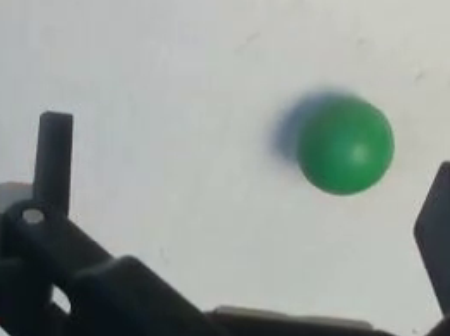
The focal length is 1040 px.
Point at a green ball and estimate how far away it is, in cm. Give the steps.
Location: (345, 142)
Edge pixels: (297, 146), (392, 146)
Span in pixels = 392 − 297 = 95 px
Physical span ≈ 4.2 cm
Distance from the camera = focal length × physical span / span in pixels = 1040 × 4.2 / 95 = 46.0 cm
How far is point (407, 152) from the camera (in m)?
0.51
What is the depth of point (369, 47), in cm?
47.4
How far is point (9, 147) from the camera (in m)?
0.51
